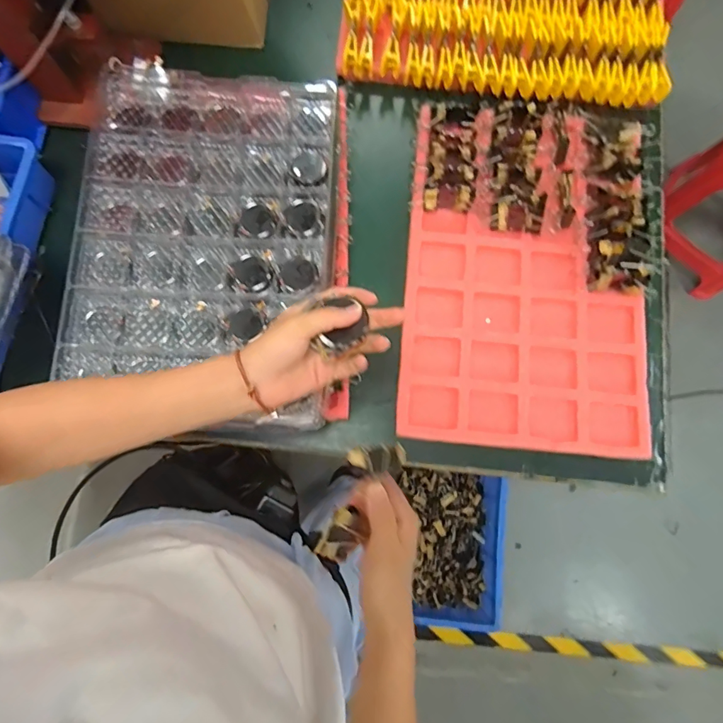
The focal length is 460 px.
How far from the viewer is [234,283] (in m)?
0.557

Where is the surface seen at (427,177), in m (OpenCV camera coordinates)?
(0.095, -0.264, 0.661)

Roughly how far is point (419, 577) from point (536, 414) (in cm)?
80.0

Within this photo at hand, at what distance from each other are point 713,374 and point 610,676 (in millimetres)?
1055

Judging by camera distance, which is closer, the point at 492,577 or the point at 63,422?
the point at 63,422

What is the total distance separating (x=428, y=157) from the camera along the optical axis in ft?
2.189

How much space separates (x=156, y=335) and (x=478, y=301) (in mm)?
421

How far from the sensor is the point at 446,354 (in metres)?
0.626

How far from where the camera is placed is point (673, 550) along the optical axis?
1.365 m

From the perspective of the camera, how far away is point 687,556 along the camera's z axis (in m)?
1.350

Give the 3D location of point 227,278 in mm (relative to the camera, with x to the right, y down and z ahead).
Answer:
(-163, -101, 561)

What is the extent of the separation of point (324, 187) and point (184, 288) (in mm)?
213

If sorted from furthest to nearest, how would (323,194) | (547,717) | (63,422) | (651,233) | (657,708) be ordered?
1. (657,708)
2. (547,717)
3. (651,233)
4. (323,194)
5. (63,422)

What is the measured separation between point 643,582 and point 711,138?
1370 mm

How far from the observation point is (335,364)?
1.310 ft

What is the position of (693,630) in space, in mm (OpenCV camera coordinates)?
(935, 756, 1296)

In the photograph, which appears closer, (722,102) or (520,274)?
(520,274)

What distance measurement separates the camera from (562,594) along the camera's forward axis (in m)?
1.404

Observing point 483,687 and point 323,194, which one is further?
point 483,687

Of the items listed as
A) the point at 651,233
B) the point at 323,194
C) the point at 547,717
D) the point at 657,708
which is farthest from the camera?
the point at 657,708

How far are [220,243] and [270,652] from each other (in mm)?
443

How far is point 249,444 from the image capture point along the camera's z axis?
62.9 cm

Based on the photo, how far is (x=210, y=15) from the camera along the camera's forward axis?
68.1 centimetres
